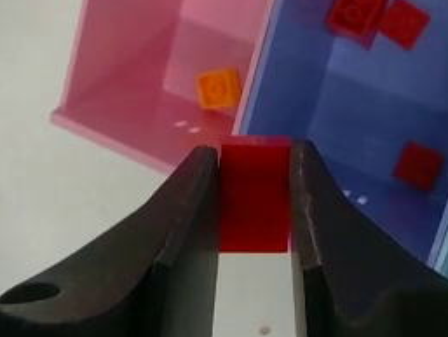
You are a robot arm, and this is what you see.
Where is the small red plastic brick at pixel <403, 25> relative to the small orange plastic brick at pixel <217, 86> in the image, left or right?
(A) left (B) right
(B) right
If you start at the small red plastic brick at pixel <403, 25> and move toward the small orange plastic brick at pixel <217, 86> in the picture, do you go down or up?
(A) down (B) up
(A) down
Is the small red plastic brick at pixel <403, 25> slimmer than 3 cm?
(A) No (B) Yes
(B) Yes
